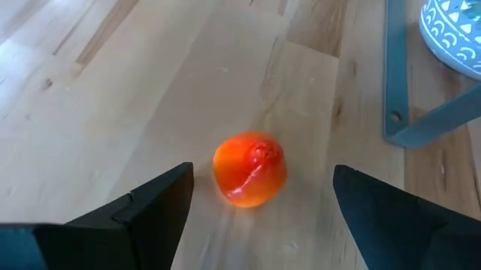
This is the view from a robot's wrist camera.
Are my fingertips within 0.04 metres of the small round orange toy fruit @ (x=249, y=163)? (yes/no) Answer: yes
